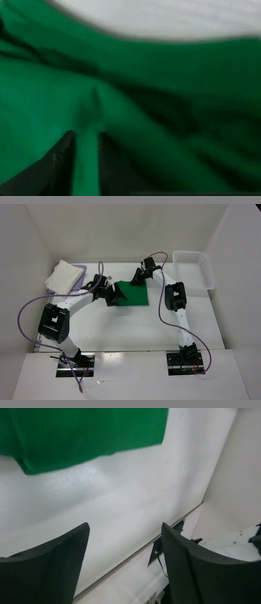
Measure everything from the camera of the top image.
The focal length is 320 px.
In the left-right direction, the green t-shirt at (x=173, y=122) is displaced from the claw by 1.4 inches to the right.
